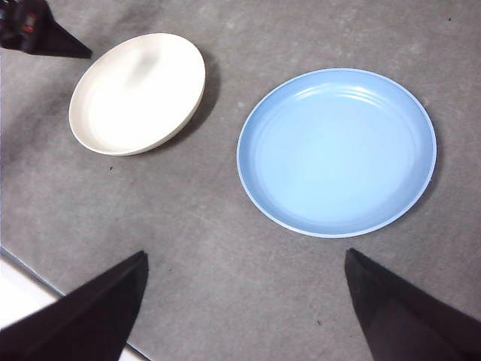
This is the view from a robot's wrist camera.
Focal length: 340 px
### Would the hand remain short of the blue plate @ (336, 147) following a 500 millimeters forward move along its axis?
Nope

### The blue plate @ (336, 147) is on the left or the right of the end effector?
right

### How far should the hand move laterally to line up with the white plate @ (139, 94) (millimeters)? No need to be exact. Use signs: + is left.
150

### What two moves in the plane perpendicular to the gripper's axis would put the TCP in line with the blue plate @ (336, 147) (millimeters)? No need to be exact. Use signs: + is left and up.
[-99, -30]

